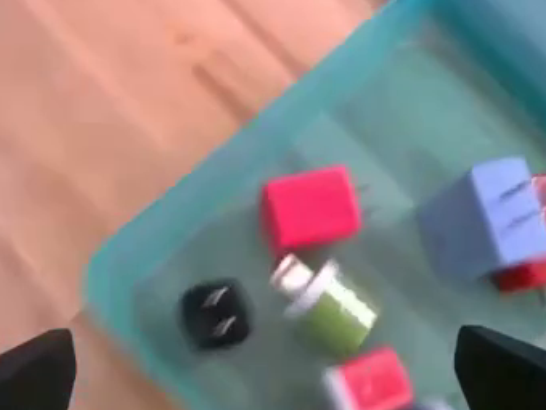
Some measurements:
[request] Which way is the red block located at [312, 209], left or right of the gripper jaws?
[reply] Right.
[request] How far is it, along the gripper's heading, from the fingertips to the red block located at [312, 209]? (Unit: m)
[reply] About 0.132 m.
